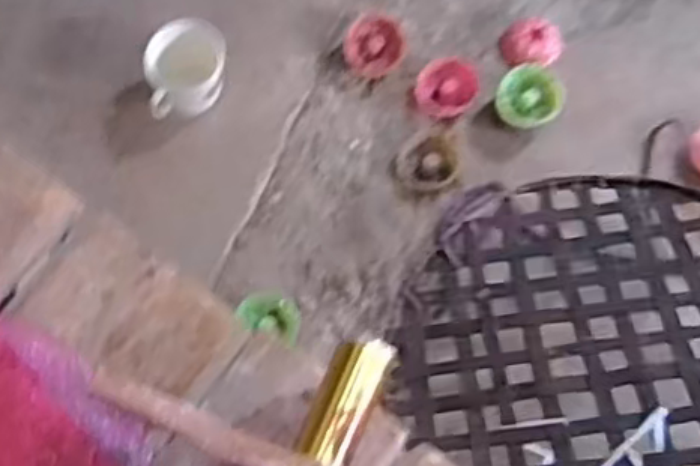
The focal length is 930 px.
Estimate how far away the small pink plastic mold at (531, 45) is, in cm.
98.8
